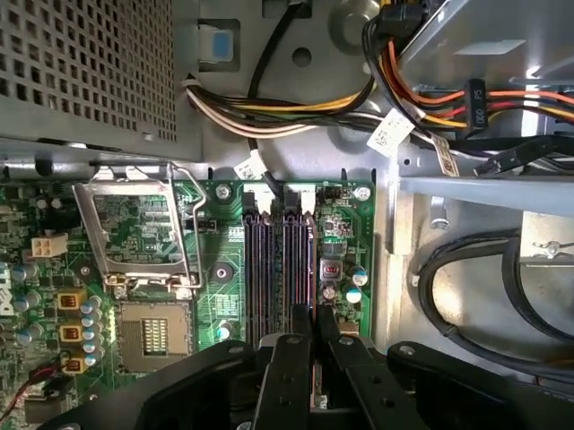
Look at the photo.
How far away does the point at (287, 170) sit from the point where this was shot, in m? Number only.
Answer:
0.191
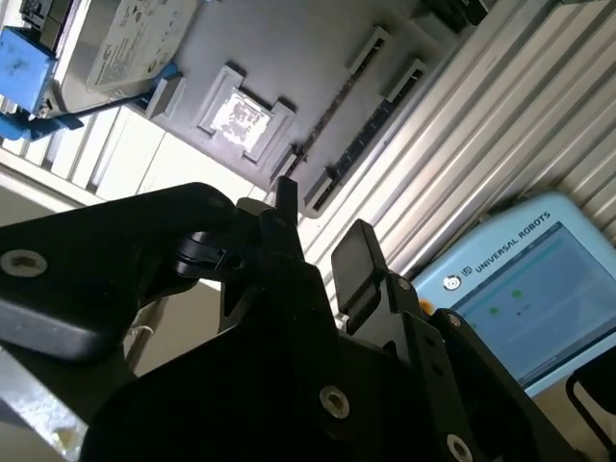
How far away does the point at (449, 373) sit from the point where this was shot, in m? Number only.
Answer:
0.082
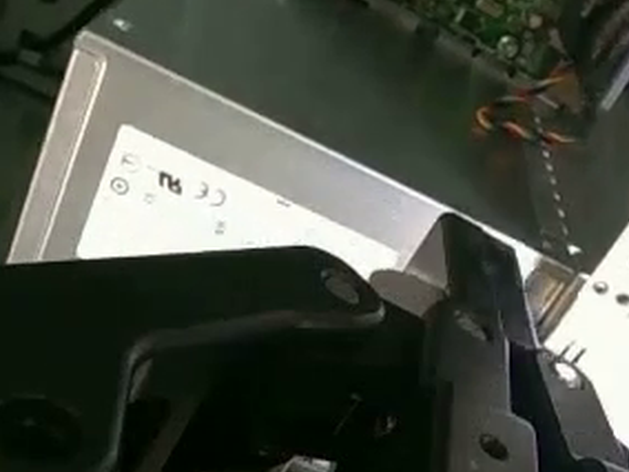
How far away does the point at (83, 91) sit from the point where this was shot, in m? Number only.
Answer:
0.227
